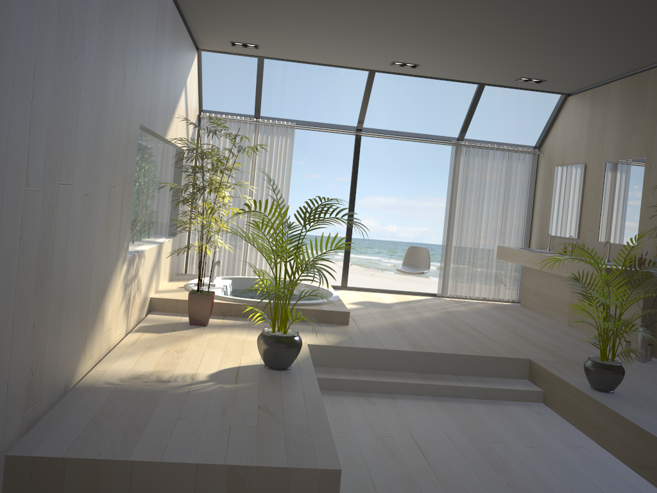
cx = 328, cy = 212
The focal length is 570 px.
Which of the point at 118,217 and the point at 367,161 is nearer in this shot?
the point at 118,217

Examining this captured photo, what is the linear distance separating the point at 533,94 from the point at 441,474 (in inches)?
630

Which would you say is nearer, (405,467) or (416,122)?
(405,467)

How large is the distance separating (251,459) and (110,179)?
1912 millimetres

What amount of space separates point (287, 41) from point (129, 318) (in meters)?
3.22

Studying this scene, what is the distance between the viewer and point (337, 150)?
17768 millimetres

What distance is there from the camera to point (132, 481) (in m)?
2.30

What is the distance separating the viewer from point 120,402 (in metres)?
2.90

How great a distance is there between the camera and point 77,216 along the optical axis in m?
2.93

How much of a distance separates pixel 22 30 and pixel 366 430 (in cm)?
282

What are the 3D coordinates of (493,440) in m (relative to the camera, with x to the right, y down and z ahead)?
(1.03, 1.42, 3.54)

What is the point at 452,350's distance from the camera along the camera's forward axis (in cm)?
470

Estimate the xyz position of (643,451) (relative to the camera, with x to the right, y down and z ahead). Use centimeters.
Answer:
(179, 136, 323)

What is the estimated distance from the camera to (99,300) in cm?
348

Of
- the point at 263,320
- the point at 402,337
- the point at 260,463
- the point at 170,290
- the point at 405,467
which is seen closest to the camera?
the point at 260,463

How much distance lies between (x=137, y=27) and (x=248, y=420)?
2.60 m

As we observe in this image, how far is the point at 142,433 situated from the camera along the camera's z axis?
2559 mm

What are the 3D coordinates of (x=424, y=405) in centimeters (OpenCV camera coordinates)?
(69, 138, 408)

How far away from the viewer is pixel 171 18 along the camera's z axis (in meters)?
4.89

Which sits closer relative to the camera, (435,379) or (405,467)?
(405,467)

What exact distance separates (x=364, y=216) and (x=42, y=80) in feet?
51.5

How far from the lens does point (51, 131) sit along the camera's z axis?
247cm

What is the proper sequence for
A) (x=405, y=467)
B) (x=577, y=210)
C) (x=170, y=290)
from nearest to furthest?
1. (x=405, y=467)
2. (x=170, y=290)
3. (x=577, y=210)
